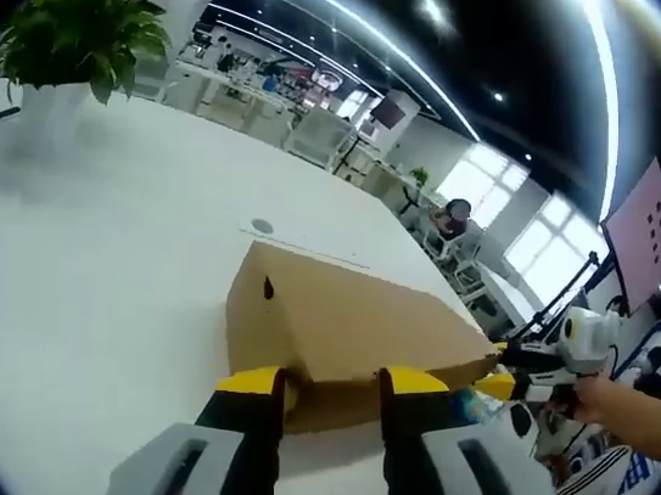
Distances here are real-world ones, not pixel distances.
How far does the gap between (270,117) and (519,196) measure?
4.48 m

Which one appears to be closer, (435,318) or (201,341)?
(201,341)

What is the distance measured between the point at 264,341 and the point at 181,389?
10.2 centimetres

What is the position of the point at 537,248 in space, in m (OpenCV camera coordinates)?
(3.641, -0.022, 3.446)

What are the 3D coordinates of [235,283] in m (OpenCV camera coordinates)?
(-0.096, 0.036, 0.245)

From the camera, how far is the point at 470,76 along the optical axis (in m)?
2.86

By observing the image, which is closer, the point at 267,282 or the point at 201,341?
the point at 267,282

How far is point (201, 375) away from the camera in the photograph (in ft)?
0.61

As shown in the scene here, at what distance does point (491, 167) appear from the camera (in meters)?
4.42

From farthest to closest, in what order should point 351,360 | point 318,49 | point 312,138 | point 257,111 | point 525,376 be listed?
point 318,49
point 257,111
point 312,138
point 525,376
point 351,360

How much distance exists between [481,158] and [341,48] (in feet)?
12.93

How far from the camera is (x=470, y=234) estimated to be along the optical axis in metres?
3.12

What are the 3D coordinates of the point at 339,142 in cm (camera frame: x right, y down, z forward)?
(8.1, -97.6, 226.0)

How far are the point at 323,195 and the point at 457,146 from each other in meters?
5.64

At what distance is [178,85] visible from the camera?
196.3 centimetres

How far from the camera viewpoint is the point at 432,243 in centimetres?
301.1

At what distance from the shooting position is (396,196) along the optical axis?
388.5cm

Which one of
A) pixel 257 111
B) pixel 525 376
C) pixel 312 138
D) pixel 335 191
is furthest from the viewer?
pixel 257 111

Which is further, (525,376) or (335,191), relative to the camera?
(335,191)

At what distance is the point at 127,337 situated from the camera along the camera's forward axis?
162 mm

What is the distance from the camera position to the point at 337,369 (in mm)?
117

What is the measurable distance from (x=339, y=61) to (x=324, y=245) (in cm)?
631.1

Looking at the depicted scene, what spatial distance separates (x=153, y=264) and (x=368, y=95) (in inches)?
272.21
